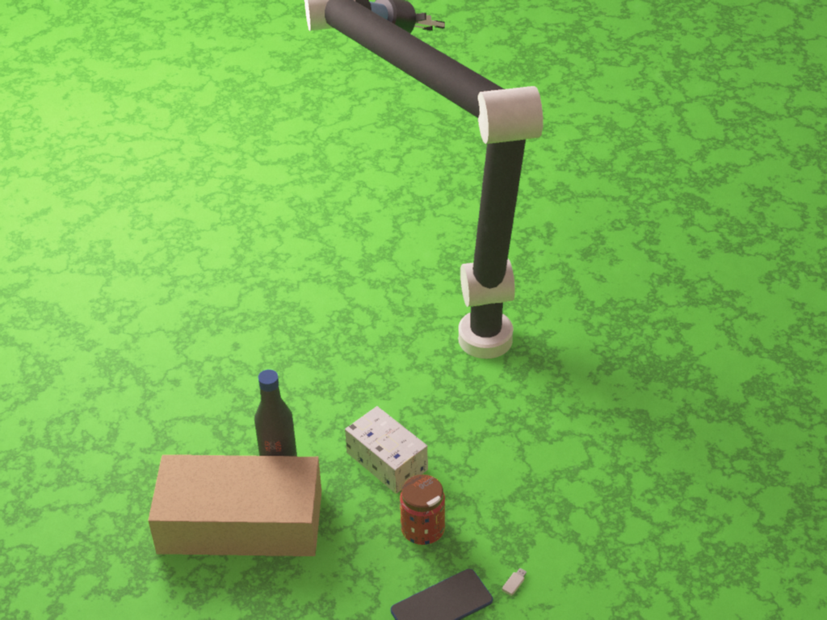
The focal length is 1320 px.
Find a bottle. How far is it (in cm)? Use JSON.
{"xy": [274, 419], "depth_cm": 202.3}
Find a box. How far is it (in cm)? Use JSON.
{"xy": [386, 449], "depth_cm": 210.4}
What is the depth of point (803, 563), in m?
2.01
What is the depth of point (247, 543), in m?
2.01
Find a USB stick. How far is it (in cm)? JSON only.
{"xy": [514, 582], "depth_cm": 198.5}
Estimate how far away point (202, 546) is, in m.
2.02
